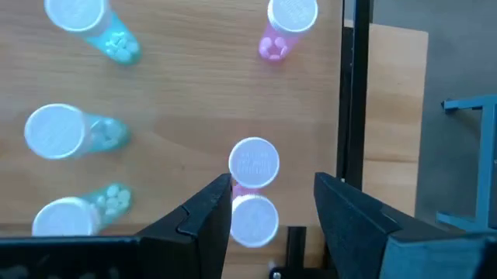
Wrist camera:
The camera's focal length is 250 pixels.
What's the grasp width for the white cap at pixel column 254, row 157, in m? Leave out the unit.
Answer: 0.026
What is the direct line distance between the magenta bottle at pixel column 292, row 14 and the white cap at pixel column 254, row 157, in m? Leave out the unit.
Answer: 0.079
